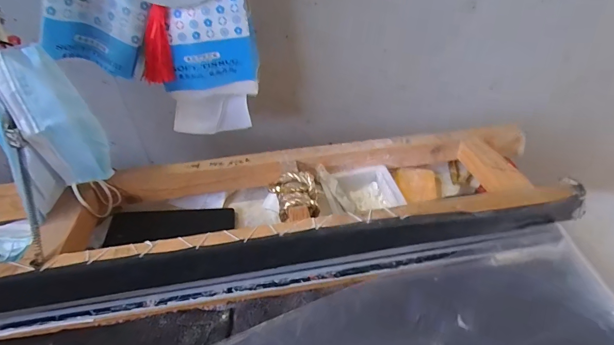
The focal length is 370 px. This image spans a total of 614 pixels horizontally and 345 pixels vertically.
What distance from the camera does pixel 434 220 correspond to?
1.348ft

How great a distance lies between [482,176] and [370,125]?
249mm

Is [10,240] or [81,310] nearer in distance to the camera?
[81,310]

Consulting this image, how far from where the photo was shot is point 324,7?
55.8 cm

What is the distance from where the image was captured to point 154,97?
61.8cm

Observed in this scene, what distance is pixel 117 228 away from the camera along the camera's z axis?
500mm

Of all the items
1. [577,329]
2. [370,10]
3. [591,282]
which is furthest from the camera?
[370,10]

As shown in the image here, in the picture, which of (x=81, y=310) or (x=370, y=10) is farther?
(x=370, y=10)

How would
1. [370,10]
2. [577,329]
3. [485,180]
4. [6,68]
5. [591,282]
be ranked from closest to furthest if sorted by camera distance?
[6,68]
[577,329]
[591,282]
[485,180]
[370,10]

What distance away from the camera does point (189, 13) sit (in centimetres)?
43.5

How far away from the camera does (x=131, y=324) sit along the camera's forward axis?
40.4 centimetres

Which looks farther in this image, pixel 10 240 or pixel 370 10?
pixel 370 10

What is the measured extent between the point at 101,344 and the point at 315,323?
22.7 centimetres

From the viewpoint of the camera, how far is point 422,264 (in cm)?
45.1

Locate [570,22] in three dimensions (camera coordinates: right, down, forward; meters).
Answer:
(0.492, -0.282, 0.681)

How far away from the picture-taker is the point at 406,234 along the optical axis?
1.380 feet

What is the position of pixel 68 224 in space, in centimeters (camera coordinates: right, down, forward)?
(-26.9, 5.8, 41.2)

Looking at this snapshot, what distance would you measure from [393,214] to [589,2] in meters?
0.60

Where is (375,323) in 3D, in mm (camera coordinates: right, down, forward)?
(71, 156, 384)

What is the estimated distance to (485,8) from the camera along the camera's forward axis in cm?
60.1

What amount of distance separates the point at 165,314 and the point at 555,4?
2.553 feet

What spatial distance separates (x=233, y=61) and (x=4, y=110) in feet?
0.82

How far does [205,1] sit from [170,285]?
1.094 ft
